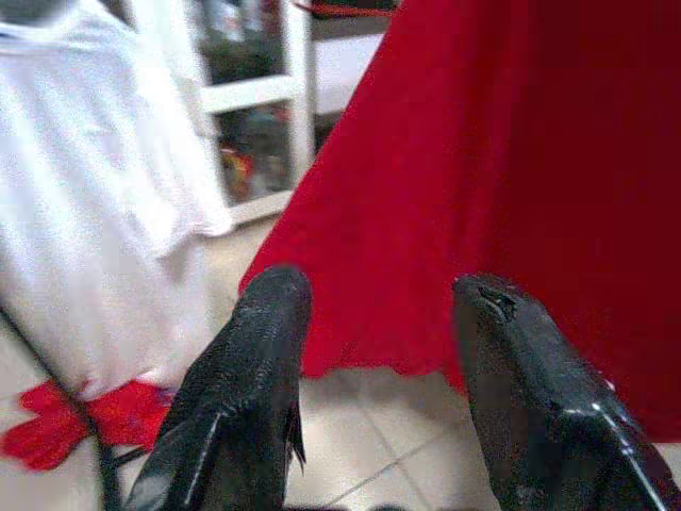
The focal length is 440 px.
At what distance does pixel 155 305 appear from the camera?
68.5 cm

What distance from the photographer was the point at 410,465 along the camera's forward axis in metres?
0.826

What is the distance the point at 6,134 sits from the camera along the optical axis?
1.616ft

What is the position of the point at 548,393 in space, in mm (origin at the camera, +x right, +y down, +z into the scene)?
(29, 19, 60)

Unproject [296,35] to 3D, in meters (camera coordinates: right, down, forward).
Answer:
(-0.114, -0.537, 1.031)

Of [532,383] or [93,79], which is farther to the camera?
[93,79]

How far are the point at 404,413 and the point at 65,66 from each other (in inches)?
31.84

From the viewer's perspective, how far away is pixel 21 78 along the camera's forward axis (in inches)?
17.34

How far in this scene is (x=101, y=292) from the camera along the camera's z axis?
2.189 feet

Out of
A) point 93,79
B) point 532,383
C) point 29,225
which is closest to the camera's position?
point 532,383

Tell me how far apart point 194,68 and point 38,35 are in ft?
1.984

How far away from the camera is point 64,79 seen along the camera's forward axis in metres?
0.432

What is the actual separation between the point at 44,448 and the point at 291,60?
98.4cm

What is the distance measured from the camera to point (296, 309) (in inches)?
3.19

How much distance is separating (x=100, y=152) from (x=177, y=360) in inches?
17.43

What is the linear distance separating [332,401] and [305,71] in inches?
31.60

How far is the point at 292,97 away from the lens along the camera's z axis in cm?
111.3

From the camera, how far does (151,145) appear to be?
1.529 ft

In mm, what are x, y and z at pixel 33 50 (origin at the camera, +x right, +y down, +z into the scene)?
(-300, -201, 412)

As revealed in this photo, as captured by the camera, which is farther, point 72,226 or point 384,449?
point 384,449

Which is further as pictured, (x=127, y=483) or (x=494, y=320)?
(x=127, y=483)

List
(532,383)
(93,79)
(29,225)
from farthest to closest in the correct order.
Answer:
(29,225), (93,79), (532,383)

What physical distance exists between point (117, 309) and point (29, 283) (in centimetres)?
12.7
